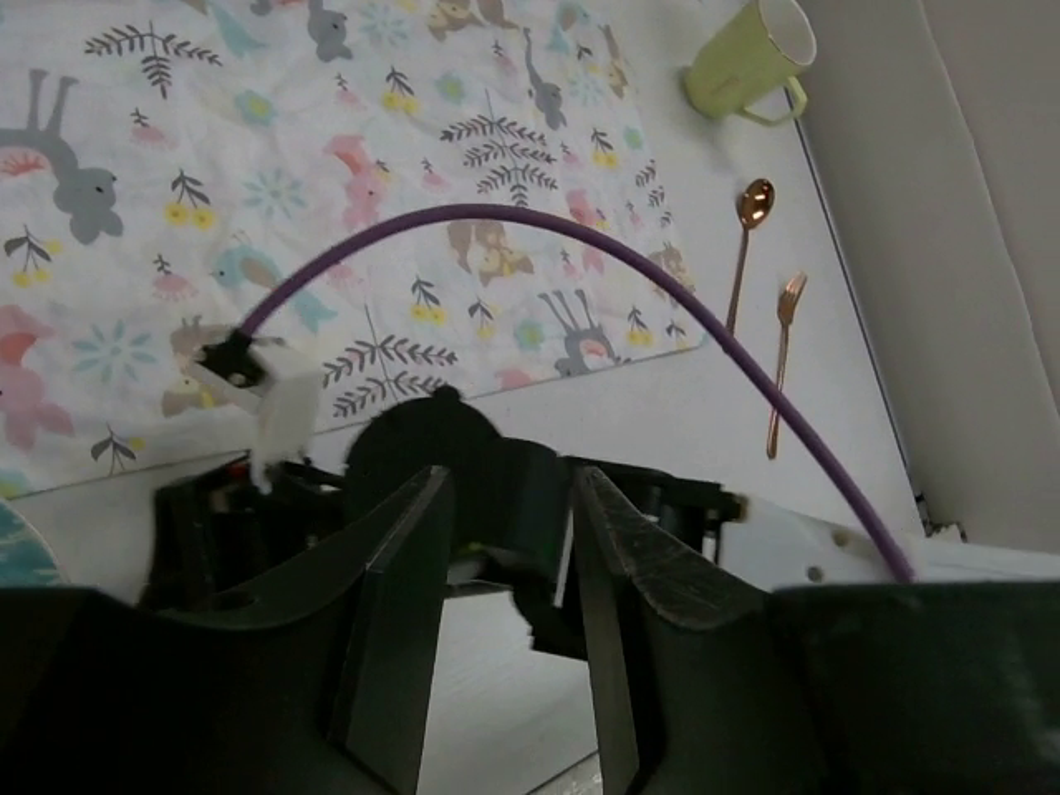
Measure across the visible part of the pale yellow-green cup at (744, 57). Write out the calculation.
Real size ≈ 11.0 cm
Edge pixels: (699, 51), (808, 66)
Size in the image = √((808 - 699)² + (66 - 51)²) = 110 px
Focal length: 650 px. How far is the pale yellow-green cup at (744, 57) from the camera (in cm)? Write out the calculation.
Depth = focal length · real size / size in the image = 650 · 11.0 / 110 = 65.0 cm
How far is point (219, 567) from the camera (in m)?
0.261
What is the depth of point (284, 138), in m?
0.441
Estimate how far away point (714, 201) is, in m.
0.674
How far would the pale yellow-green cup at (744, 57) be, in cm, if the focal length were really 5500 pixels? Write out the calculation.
Depth = focal length · real size / size in the image = 5500 · 11.0 / 110 = 550.0 cm
